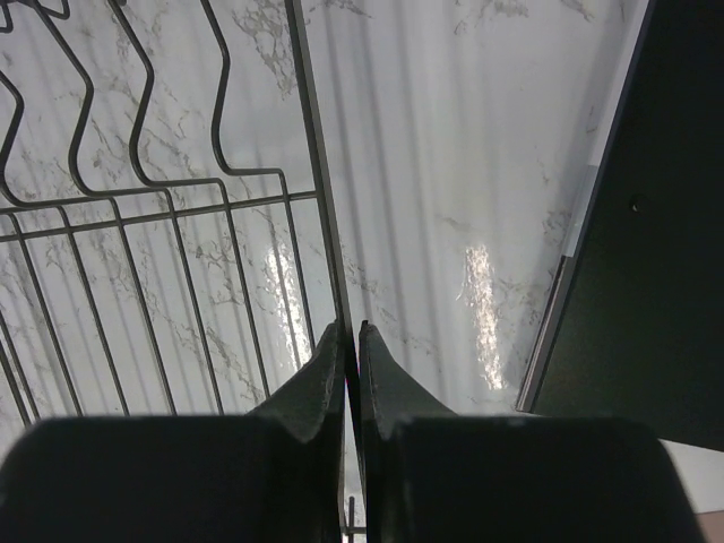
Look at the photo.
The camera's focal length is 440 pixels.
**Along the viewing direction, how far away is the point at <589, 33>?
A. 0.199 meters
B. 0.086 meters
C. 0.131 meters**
A

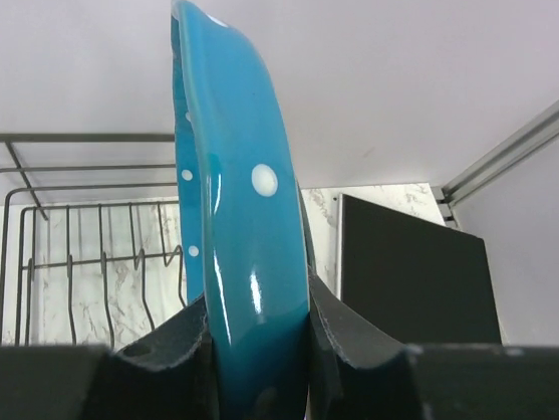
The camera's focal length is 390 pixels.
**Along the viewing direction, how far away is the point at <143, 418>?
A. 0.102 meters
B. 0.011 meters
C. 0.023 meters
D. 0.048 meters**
D

